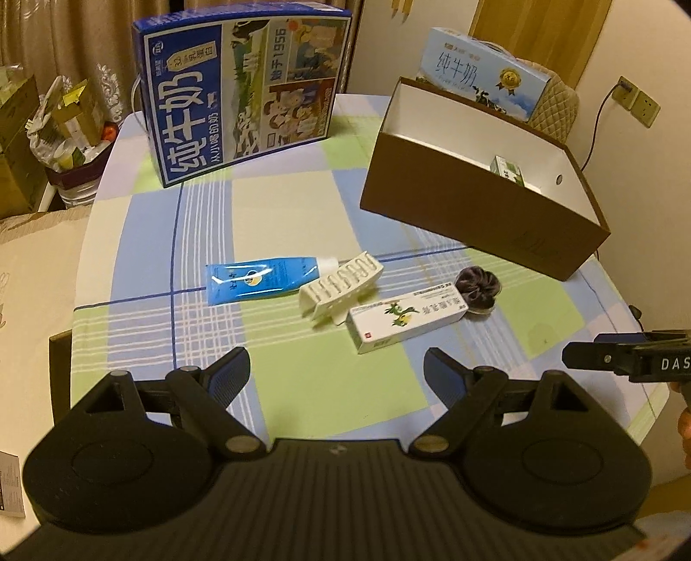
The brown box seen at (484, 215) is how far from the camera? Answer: 0.373 m
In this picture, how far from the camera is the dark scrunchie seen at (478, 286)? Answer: 0.344 m
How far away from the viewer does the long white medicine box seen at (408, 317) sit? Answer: 0.309 m
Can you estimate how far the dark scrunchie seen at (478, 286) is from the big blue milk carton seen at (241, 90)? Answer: 0.377 m
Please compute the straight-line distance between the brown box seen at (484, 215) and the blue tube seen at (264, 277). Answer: 0.276 m
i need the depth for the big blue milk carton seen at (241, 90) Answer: 0.350 m
